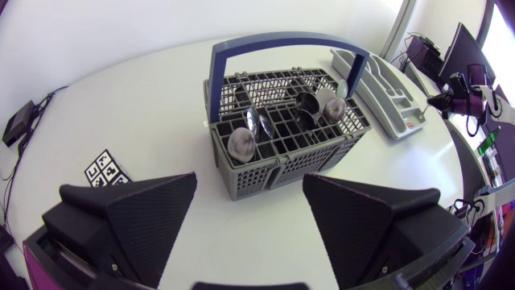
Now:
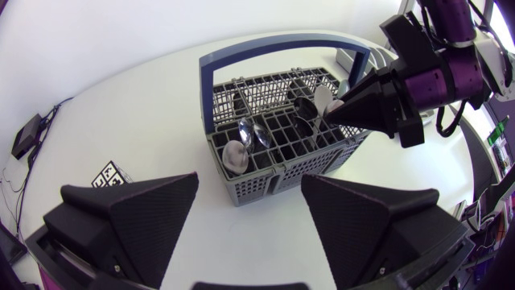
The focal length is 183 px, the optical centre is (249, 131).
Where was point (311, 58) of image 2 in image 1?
[308, 61]
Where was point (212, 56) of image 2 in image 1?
[227, 44]
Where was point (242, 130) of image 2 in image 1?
[249, 120]
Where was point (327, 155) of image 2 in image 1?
[326, 150]
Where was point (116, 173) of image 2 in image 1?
[111, 162]
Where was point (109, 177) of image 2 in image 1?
[104, 166]
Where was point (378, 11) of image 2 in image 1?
[376, 19]
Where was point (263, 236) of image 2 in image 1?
[261, 231]
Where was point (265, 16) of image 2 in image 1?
[264, 18]
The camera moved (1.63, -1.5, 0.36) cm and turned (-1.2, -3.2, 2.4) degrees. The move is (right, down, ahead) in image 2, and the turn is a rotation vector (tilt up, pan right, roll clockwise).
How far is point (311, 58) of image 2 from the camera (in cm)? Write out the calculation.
Same point in image 1: (308, 61)
Lens distortion: too large to triangulate
Depth by eye ≈ 53.0 cm
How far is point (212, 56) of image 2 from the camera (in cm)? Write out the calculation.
Same point in image 1: (227, 44)
Lens distortion: too large to triangulate
Depth by eye ≈ 14.1 cm
